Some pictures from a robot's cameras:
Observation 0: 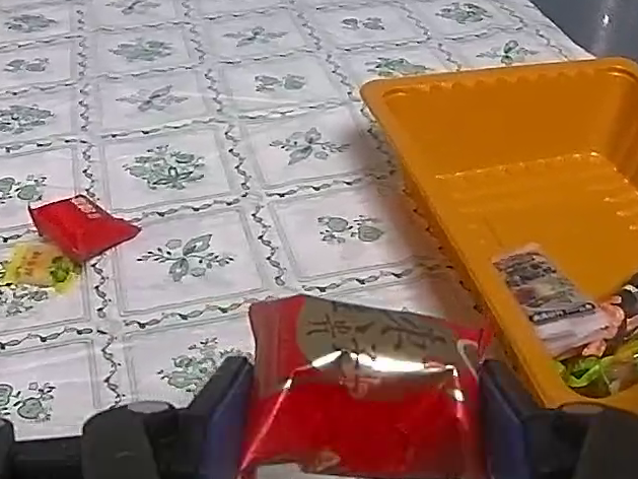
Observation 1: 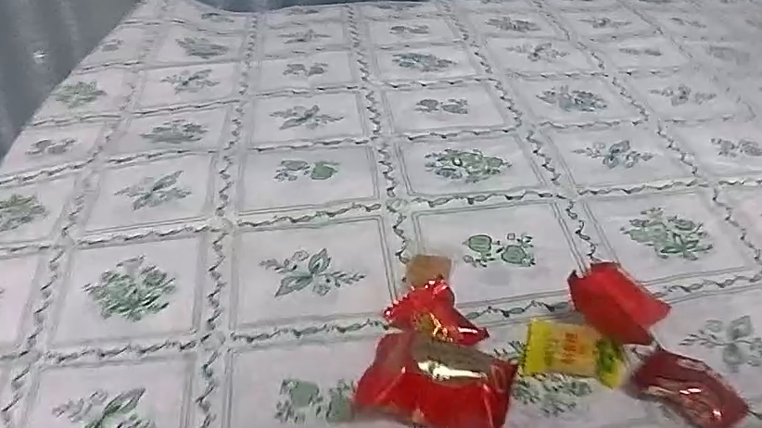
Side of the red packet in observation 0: left.
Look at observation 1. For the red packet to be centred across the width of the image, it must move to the left.
